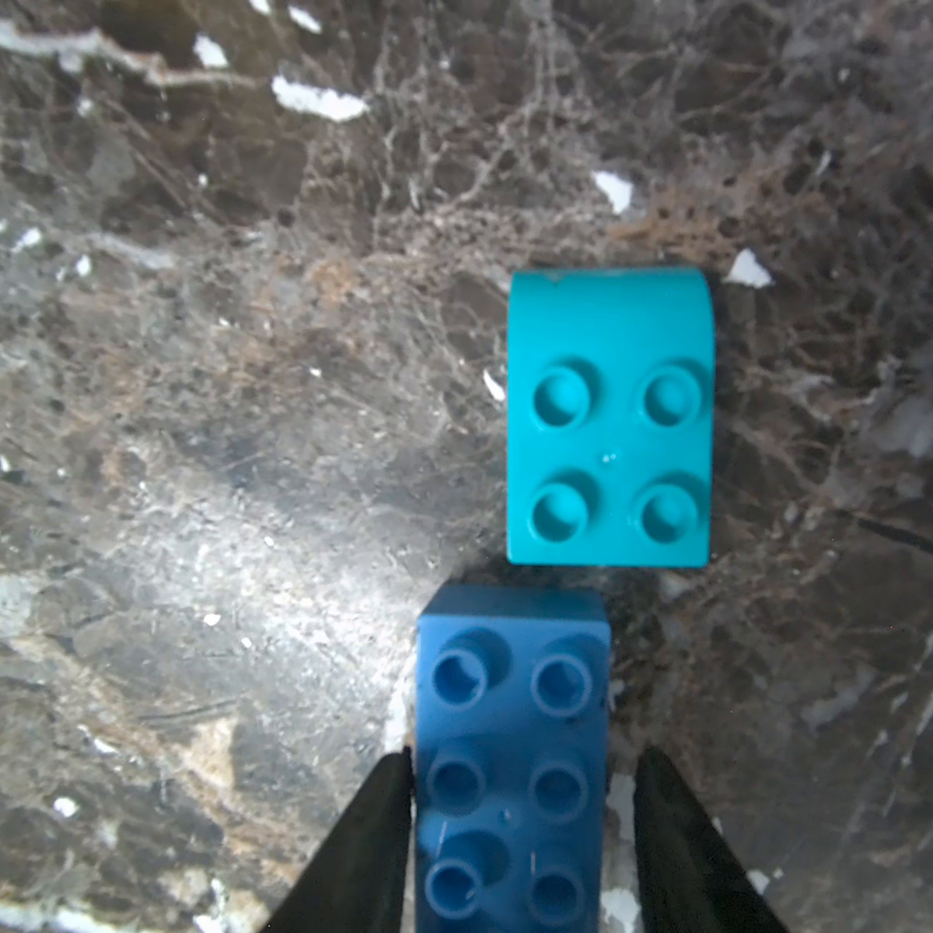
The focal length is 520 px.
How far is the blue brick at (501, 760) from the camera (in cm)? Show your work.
Physical size: about 3.1 cm
Opposite edges: (416, 758), (604, 764)
Apparent size = sqrt((604 - 416)^2 + (764 - 758)^2) = 188 px
Distance from the camera = focal length * physical size / apparent size = 520 * 3.1 / 188 = 8.6 cm
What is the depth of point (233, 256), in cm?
10.2
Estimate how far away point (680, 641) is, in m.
0.10
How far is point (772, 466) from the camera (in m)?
0.10
